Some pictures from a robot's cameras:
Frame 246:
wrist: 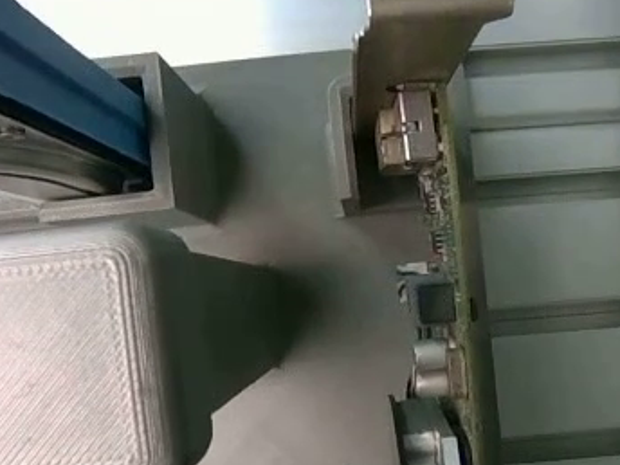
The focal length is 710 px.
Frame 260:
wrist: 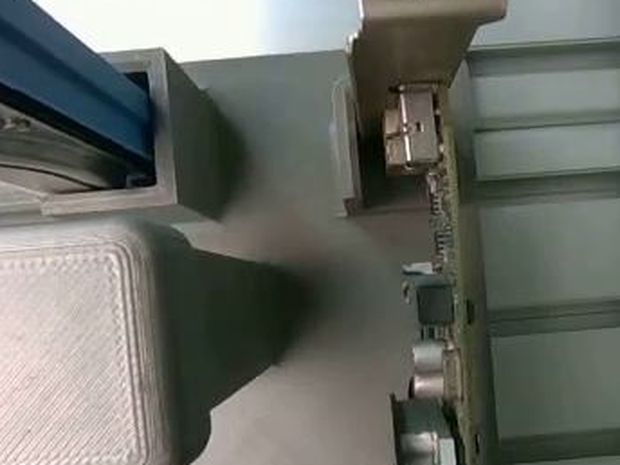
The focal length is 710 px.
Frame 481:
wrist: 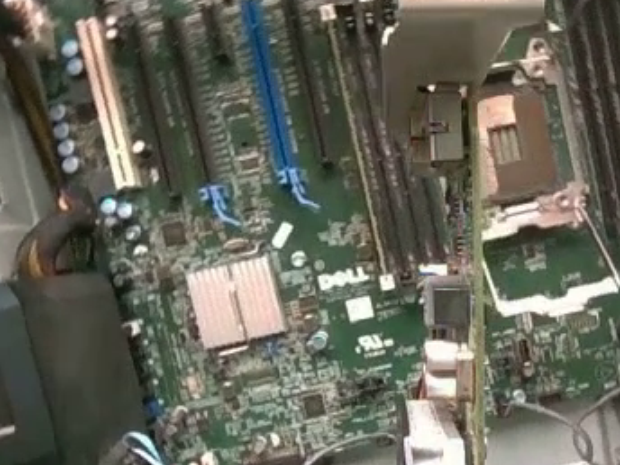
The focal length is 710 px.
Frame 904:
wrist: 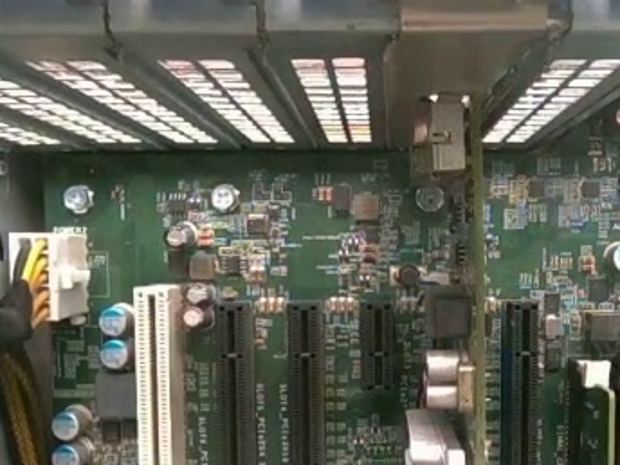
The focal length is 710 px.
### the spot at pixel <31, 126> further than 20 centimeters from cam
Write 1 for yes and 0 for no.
0

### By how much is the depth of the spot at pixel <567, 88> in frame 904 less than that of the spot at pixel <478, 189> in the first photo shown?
8.5 centimeters

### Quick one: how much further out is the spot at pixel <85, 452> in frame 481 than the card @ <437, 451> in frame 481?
approx. 16.2 centimeters

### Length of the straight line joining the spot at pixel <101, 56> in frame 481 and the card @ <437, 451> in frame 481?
approx. 30.8 centimeters

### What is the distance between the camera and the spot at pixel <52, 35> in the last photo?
approx. 10.3 centimeters

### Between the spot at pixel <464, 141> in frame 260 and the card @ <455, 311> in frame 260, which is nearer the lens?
the card @ <455, 311> in frame 260

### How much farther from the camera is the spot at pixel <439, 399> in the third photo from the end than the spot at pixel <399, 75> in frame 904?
2.6 centimeters

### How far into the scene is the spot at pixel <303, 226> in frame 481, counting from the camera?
approx. 38.2 centimeters

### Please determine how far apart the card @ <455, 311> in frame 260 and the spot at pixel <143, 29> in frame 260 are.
approx. 14.0 centimeters

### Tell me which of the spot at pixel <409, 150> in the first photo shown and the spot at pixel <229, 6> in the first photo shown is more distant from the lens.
the spot at pixel <229, 6> in the first photo shown

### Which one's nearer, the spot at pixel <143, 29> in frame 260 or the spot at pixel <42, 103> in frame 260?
the spot at pixel <42, 103> in frame 260

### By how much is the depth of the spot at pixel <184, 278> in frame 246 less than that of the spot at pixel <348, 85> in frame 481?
29.4 centimeters

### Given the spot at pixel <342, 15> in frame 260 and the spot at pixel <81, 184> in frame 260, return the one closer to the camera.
the spot at pixel <81, 184> in frame 260

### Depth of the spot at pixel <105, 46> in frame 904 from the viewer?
approx. 10.6 centimeters

